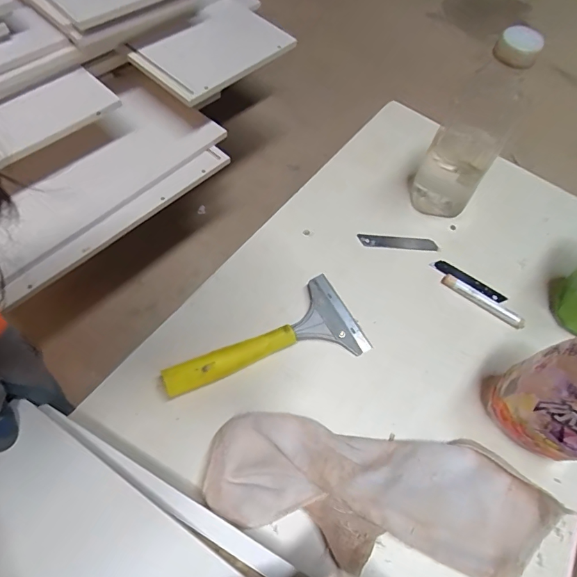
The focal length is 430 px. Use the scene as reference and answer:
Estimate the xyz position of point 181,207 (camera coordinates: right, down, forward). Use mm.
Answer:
(-354, -267, 1422)

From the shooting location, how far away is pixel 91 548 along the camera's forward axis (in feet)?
1.075

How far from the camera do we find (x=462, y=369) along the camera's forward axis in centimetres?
47.0

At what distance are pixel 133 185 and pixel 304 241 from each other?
67.7 cm

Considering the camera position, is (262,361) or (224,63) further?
(224,63)

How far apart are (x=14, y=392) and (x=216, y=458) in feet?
0.589

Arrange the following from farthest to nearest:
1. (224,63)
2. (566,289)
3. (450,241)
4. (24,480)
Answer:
(224,63) → (450,241) → (566,289) → (24,480)

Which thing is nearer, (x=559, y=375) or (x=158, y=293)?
(x=559, y=375)

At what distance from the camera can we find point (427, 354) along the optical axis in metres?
0.479

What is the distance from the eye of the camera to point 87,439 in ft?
1.236

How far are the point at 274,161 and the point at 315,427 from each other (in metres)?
1.426

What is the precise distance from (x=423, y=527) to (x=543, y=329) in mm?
261

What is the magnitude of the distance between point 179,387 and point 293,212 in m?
0.262

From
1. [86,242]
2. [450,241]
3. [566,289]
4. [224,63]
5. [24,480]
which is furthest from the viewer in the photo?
[224,63]

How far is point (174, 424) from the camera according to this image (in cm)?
42.4

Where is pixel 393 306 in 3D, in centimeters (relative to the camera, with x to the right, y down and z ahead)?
(12.1, 2.1, 50.0)

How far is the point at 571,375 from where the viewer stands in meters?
0.343

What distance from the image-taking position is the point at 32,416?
0.368 meters

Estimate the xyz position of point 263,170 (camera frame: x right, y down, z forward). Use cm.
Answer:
(-9.9, -46.0, 168.3)

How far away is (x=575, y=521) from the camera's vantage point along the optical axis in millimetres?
402

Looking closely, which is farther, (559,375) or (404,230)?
(404,230)

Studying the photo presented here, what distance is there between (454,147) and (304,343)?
30.7 cm

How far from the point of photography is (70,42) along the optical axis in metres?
0.970
